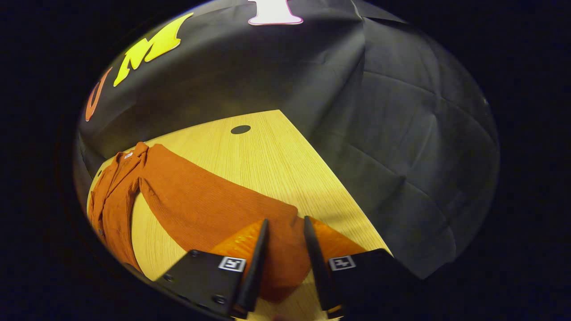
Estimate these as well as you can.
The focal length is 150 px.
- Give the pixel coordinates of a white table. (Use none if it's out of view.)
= none
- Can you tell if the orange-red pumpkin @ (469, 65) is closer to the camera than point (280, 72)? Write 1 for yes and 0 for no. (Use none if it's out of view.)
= none
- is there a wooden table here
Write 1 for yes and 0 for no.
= 1
